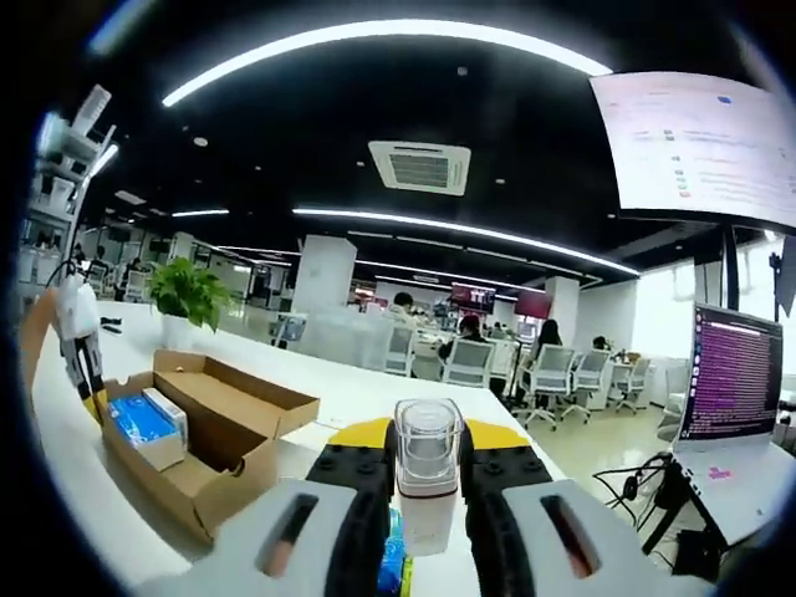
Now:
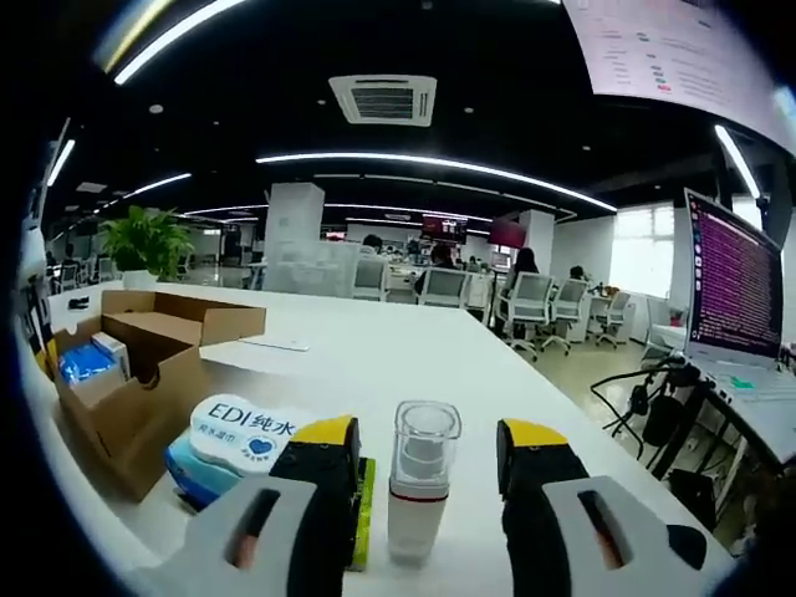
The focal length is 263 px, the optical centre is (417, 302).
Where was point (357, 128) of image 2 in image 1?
[392, 192]
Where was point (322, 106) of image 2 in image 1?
[361, 167]
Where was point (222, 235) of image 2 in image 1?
[251, 274]
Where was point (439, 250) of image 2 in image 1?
[467, 321]
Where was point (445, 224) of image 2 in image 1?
[474, 294]
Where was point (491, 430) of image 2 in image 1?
hidden
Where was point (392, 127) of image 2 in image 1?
[426, 194]
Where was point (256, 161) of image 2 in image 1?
[293, 210]
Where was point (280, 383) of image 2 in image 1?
hidden
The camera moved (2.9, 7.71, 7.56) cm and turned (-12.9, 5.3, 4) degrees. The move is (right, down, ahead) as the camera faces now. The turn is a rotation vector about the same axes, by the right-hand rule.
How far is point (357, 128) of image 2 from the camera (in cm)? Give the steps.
Same point in image 1: (392, 192)
Lens distortion: too large to triangulate
Estimated depth ≈ 262.8 cm
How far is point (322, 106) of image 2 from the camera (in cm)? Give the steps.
Same point in image 1: (361, 167)
Lens distortion: too large to triangulate
Estimated depth ≈ 209.3 cm
